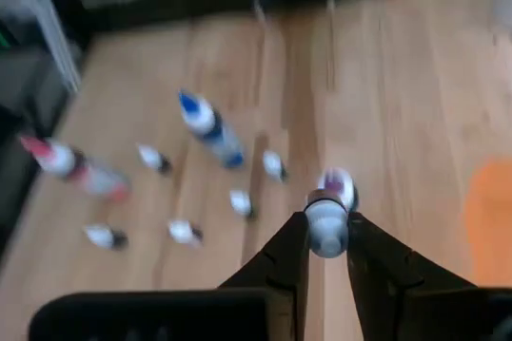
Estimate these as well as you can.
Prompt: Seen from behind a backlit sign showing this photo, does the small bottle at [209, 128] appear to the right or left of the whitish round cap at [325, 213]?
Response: right

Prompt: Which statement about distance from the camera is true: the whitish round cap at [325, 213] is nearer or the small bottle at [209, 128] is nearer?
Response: the whitish round cap is nearer

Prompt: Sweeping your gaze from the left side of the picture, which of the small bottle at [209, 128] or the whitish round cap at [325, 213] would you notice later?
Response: the whitish round cap

